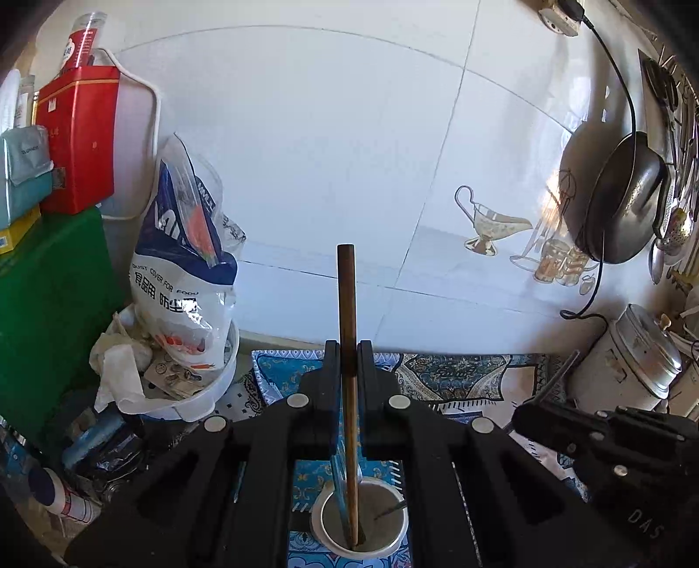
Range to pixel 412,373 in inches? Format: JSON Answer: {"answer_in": 17.3}
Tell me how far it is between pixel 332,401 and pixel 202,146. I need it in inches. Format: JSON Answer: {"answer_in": 12.0}
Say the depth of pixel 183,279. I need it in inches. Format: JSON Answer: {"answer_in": 8.2}
